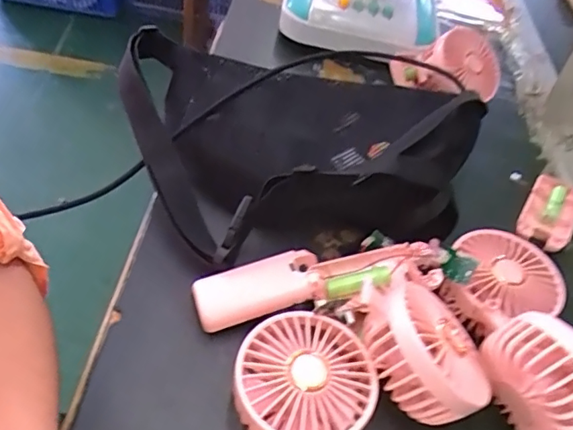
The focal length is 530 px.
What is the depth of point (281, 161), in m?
0.40
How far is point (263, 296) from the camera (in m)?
0.38
